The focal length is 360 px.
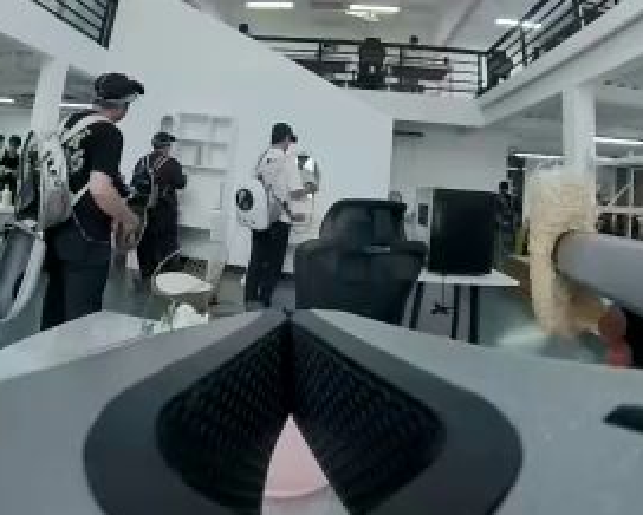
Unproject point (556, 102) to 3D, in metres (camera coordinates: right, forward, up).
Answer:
(3.021, 3.772, 1.730)

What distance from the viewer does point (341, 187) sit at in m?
4.16

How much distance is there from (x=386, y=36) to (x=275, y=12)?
2.18m

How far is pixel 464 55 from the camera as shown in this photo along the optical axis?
525.4 centimetres

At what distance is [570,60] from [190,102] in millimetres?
4460

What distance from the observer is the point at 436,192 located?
193.9 centimetres

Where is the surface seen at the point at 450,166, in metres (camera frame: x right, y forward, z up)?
(2.191, 5.723, 1.436)

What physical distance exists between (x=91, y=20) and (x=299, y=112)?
311.9 cm

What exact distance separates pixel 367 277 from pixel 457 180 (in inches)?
201.76

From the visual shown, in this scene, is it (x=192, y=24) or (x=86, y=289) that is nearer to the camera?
(x=86, y=289)

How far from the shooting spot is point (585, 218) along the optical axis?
0.17 meters

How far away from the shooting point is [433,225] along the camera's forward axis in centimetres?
198.2

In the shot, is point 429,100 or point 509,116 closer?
point 509,116

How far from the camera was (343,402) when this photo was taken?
0.324 ft

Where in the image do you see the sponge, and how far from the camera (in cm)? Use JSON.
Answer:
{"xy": [549, 213], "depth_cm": 16.9}

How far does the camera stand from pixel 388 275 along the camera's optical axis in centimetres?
132.8

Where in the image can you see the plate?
(294, 461)

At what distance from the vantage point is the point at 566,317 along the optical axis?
177mm

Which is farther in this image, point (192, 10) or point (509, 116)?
point (509, 116)
